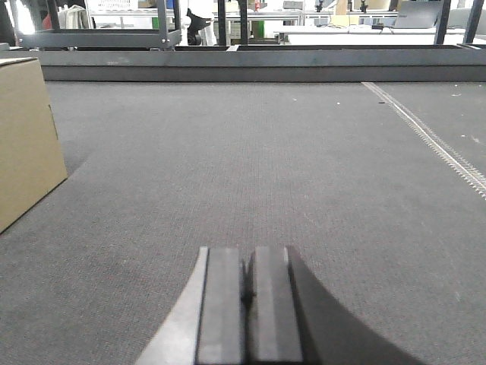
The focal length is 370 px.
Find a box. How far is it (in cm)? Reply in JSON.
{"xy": [25, 136], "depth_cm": 41.9}
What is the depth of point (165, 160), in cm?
53.1
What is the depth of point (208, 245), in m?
0.35
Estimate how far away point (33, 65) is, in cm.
42.6
